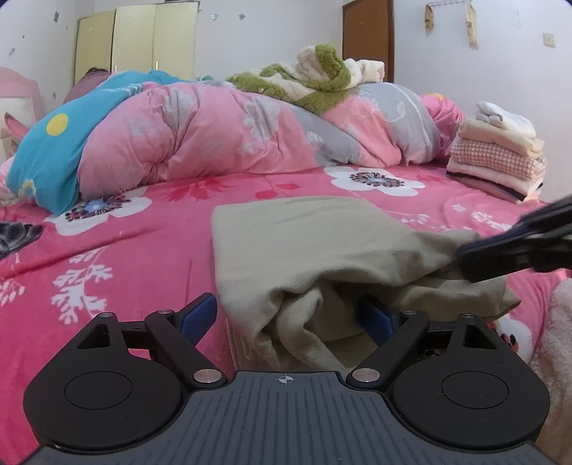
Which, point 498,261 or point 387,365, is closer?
point 387,365

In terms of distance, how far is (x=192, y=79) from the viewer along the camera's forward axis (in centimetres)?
183.7

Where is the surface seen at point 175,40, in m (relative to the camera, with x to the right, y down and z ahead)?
(-0.892, -1.569, 1.589)

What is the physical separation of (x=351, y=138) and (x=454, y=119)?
50.5cm

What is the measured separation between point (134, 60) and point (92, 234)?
2.031 meters

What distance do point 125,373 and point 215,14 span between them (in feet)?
9.555

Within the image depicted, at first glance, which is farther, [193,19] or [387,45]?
[387,45]

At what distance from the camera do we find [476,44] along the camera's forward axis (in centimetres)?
109.6

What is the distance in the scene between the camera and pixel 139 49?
1481 mm

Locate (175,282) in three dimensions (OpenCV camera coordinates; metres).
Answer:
(-0.101, 0.042, 0.227)

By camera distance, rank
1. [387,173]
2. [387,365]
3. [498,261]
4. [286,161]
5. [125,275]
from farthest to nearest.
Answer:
[387,173]
[286,161]
[125,275]
[498,261]
[387,365]

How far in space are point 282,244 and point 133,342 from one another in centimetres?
13.6

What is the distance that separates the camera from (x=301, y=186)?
1.791 ft

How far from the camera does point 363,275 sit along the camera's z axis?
11.8cm

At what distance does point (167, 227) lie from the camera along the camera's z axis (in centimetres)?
34.3

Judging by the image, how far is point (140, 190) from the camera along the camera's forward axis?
48.6 centimetres

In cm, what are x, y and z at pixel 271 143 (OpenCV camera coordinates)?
(-3.6, -20.7, 57.9)

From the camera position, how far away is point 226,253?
0.616 ft

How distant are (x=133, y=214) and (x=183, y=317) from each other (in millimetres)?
355

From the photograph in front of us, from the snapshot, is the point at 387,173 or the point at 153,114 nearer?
the point at 153,114

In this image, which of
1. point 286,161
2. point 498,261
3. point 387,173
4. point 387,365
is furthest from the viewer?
point 387,173

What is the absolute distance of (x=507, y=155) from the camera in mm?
508

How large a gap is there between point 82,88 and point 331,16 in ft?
8.709
